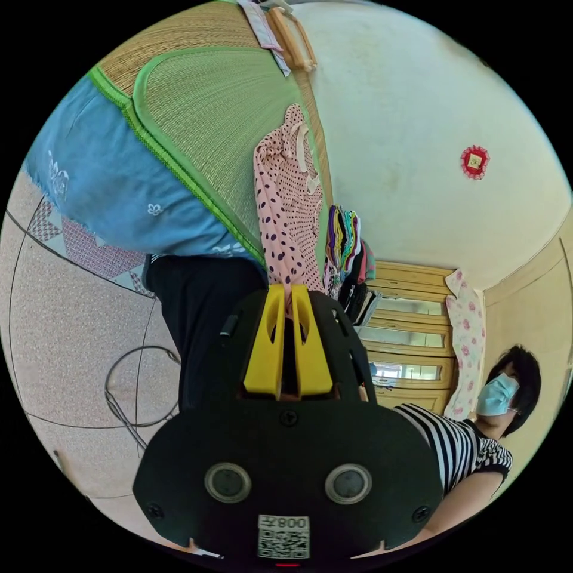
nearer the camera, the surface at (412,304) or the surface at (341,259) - the surface at (341,259)
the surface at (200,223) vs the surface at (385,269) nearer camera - the surface at (200,223)
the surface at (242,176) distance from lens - 0.31 metres
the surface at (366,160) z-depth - 1.03 metres
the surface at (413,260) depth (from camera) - 2.11 metres
